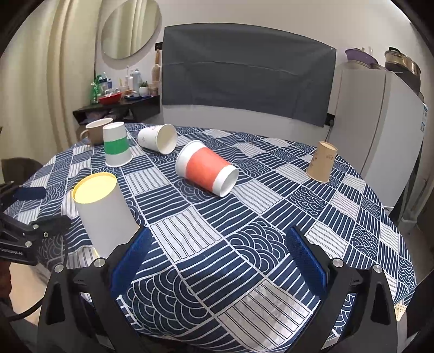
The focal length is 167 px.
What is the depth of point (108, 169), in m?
0.324
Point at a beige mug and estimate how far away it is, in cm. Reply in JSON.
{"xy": [94, 130], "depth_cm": 38.9}
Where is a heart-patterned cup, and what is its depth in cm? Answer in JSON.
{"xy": [158, 138], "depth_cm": 36.6}
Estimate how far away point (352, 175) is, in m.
0.403
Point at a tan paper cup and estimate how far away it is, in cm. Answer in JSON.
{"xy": [322, 161], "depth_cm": 33.3}
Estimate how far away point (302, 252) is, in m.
0.084
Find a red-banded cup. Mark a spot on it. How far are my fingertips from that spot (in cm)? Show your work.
Where the fingertips would meet: at (218, 226), depth ≈ 12.9 cm
Red-banded cup: at (207, 168), depth ≈ 25.8 cm
Forward = object depth - fingertip depth = 25.8 - 12.9 = 12.9 cm
Right of the fingertips ≈ -1.5 cm
Down from the fingertips ≈ -5.6 cm
Total distance = √(forward² + right² + down²) = √(12.9² + (-1.5)² + (-5.6)²) = 14.1 cm
